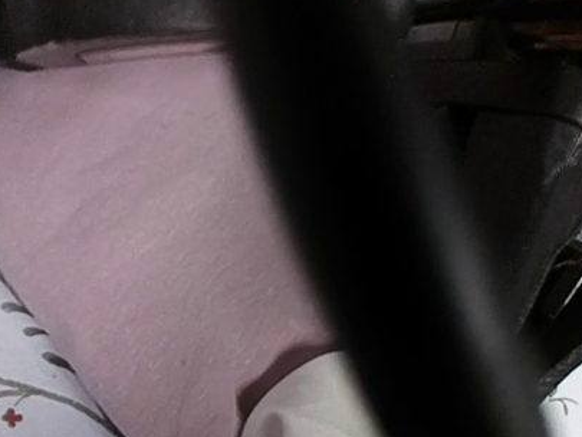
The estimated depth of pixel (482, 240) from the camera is 3.0 inches.
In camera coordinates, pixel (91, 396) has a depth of 3.6 inches.
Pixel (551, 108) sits 2.5 inches from the camera.
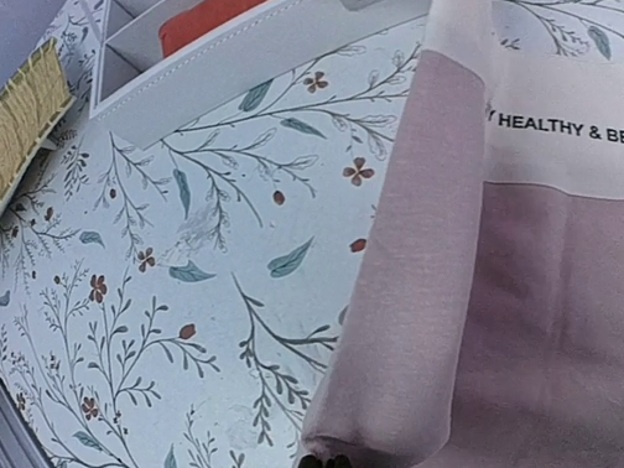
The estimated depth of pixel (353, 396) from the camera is 4.3 inches.
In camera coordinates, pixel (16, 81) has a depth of 13.3 inches.
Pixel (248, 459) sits 7.1 inches from the camera.
